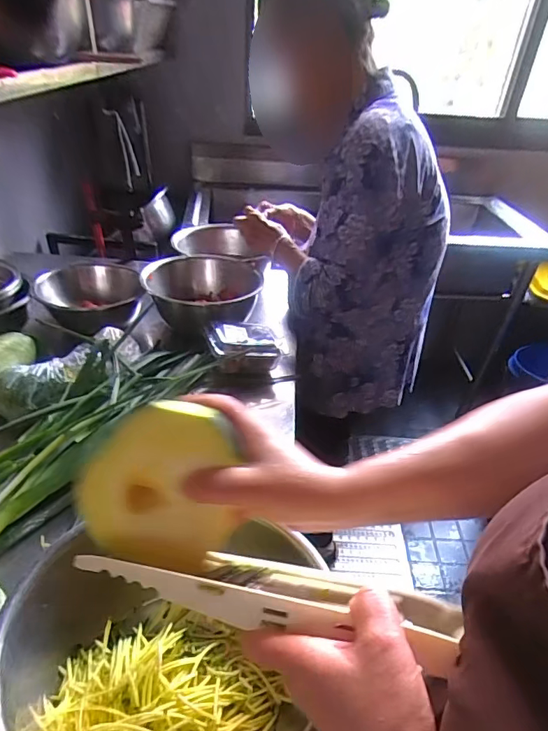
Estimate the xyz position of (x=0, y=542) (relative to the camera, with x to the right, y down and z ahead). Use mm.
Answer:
(-321, 210, 517)

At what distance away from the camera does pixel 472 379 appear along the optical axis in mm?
2192

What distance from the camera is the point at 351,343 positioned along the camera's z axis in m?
0.99

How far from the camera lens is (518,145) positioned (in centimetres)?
244.1

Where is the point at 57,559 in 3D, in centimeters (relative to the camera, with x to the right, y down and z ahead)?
(-19.5, 17.7, 39.5)

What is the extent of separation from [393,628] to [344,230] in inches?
29.81

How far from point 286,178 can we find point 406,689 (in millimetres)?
2313

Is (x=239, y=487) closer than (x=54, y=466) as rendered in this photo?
Yes

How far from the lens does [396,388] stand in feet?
3.46

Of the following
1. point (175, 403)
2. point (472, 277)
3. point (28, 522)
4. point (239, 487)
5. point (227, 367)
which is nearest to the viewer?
point (239, 487)

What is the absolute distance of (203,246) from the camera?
4.282ft

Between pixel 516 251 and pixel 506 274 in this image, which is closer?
pixel 516 251

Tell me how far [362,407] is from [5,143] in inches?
42.61

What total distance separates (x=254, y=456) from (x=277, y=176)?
7.077 ft

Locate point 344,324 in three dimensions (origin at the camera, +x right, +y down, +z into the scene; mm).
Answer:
(138, -66, 966)

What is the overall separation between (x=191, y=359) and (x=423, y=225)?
0.50 m

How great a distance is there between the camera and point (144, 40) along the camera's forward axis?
1503 millimetres

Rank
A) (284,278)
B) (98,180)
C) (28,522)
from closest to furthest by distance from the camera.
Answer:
1. (28,522)
2. (284,278)
3. (98,180)

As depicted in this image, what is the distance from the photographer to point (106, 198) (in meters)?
1.72

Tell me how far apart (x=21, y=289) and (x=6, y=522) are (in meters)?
0.55

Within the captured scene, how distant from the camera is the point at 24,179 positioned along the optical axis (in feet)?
4.62

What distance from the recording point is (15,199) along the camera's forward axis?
4.716 ft

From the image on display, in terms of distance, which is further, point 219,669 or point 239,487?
point 219,669
